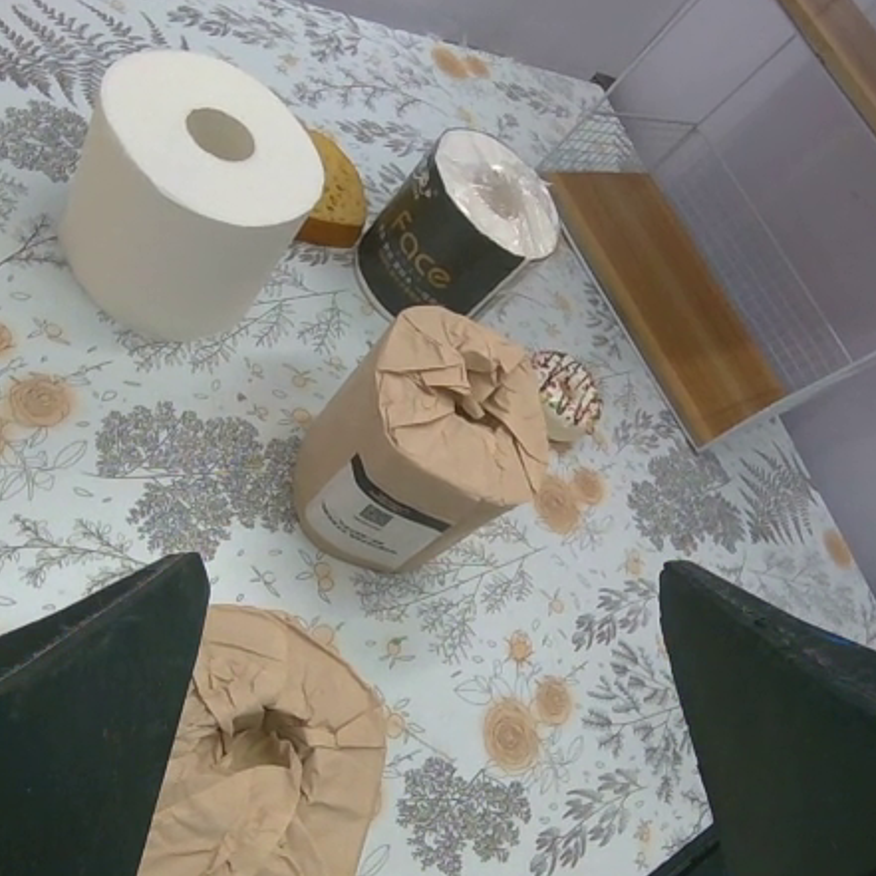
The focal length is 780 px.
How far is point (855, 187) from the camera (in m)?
0.734
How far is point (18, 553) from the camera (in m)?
0.344
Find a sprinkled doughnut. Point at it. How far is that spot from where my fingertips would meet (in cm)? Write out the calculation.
Where the fingertips would meet: pixel (430, 576), depth ≈ 14.9 cm
Sprinkled doughnut: pixel (569, 390), depth ≈ 56.9 cm
Ahead = object depth - fingertip depth = 56.9 - 14.9 = 42.0 cm
Right of the fingertips ≈ 9.7 cm
Down from the fingertips ≈ -8.5 cm
Straight-line distance = √(ahead² + right² + down²) = √(42.0² + 9.7² + (-8.5)²) = 43.9 cm
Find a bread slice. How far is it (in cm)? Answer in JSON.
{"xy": [336, 221], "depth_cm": 51.5}
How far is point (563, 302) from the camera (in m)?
0.665
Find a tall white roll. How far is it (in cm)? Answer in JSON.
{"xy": [199, 177], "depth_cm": 36.0}
